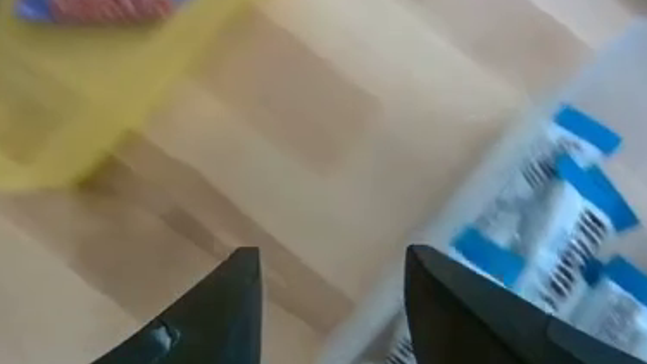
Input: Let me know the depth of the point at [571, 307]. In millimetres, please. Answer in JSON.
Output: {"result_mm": 212}
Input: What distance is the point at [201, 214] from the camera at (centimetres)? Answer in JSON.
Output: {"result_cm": 22.3}
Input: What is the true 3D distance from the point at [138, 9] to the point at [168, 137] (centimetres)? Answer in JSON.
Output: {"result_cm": 5.2}
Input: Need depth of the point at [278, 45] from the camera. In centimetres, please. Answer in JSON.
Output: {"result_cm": 24.2}
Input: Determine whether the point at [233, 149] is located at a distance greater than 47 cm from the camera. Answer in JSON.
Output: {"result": false}
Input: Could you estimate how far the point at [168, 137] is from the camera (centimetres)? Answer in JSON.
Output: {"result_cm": 22.6}
